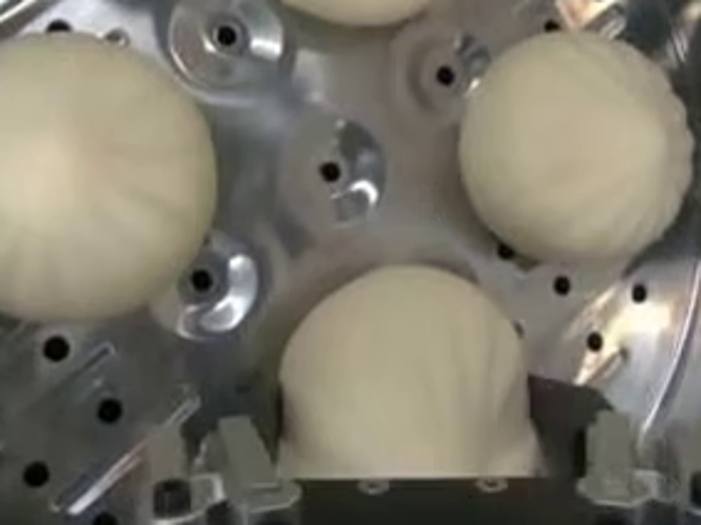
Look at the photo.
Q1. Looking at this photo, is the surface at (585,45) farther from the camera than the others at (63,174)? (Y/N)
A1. Y

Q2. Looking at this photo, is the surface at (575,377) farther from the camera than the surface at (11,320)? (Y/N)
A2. Y

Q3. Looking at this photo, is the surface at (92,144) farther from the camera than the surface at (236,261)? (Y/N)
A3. N

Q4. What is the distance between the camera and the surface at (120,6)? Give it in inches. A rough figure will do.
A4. 9 inches

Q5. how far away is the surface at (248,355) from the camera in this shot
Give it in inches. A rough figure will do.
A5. 10 inches

